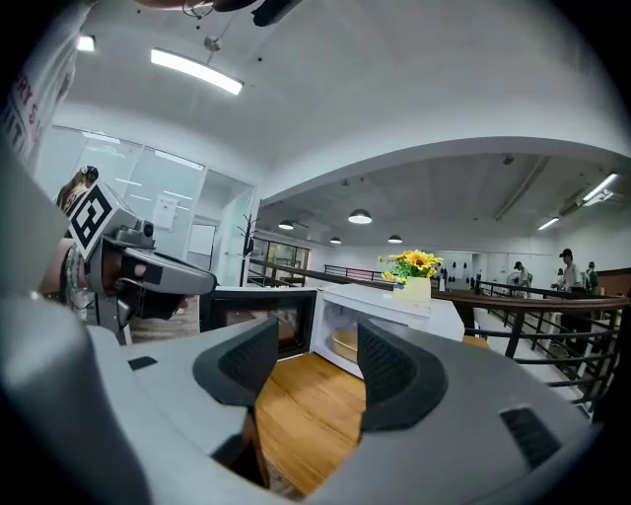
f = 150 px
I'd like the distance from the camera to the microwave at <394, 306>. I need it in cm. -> 34.6 cm
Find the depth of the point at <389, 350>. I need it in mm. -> 61 mm
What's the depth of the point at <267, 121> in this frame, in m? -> 2.121 m
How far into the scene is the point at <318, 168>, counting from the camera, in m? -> 1.769 m
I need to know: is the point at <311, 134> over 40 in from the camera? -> yes
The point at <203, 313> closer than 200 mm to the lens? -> no
